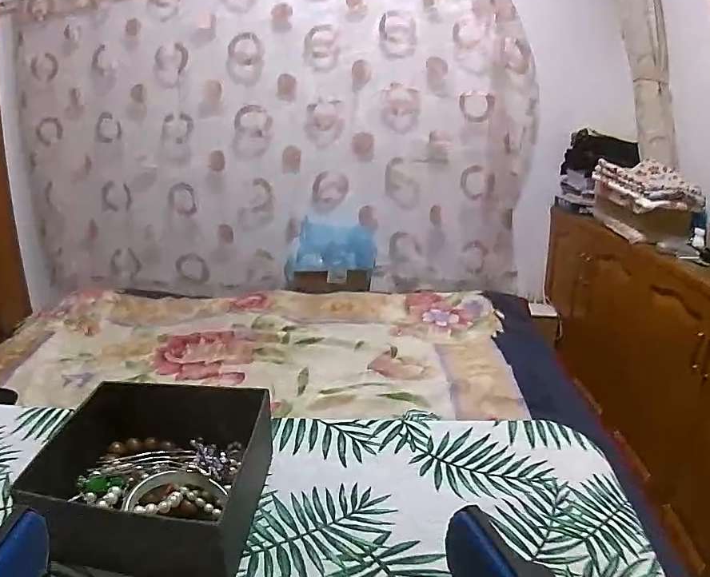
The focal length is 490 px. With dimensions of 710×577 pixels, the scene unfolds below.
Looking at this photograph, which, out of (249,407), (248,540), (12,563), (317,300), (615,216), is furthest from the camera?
(615,216)

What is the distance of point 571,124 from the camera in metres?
2.011

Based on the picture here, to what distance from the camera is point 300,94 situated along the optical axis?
197.4 centimetres

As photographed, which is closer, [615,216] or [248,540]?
[248,540]

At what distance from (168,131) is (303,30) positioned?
2.393 ft

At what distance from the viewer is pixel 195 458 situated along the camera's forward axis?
29.9cm

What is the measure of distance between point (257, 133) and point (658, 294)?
5.355 feet

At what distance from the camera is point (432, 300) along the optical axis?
147.9cm

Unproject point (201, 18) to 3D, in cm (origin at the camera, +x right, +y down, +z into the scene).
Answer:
(-57.7, -119.5, 183.3)

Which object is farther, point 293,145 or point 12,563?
point 293,145

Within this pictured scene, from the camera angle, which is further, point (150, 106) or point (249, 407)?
point (150, 106)

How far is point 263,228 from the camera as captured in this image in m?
2.126

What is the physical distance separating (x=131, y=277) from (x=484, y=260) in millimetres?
1618

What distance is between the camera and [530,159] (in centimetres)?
206.0

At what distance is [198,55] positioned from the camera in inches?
74.01

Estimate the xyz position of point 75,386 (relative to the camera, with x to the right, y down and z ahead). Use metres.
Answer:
(-0.621, 0.207, 0.959)

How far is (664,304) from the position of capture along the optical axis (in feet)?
4.261

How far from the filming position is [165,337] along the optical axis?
1.244 m

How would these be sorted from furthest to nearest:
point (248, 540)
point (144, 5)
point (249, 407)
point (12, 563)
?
point (144, 5), point (249, 407), point (248, 540), point (12, 563)

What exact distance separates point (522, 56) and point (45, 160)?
220.5cm

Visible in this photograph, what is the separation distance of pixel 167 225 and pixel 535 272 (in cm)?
168.8

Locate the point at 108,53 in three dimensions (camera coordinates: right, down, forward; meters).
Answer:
(-1.013, -1.106, 1.831)

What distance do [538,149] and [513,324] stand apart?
3.585 ft
